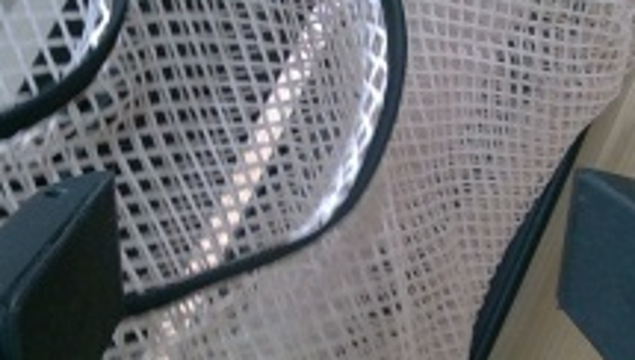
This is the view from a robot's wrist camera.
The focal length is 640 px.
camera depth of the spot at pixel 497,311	28.6 centimeters
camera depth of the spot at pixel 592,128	30.3 centimeters
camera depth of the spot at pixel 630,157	28.7 centimeters
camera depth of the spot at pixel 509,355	28.6 centimeters
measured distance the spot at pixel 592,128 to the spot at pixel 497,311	9.6 centimeters
